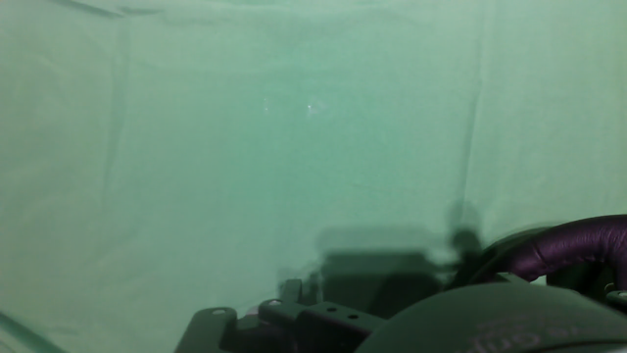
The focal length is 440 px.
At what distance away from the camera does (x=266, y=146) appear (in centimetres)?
42.6

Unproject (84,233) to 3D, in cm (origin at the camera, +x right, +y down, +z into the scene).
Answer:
(-22.8, 5.4, 43.1)

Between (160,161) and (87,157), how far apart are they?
7.0cm

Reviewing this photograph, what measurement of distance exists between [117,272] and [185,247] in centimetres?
7.1

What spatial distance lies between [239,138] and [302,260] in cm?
13.2

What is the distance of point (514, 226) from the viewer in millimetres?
426

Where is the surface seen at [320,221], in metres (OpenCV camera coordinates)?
(0.001, 0.041, 0.428)

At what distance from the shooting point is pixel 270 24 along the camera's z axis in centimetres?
42.3

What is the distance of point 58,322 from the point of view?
433 mm

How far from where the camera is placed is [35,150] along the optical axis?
43.0 centimetres

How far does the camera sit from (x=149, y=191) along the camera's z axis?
1.408ft

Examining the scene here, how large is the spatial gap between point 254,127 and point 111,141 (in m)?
0.139

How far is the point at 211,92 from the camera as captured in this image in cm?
42.6

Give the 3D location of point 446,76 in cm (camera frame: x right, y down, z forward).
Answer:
(12.0, -9.6, 42.3)

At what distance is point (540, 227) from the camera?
426 millimetres

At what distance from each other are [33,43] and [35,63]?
1.9cm

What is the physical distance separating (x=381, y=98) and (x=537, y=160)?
160 mm

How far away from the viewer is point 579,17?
1.378ft
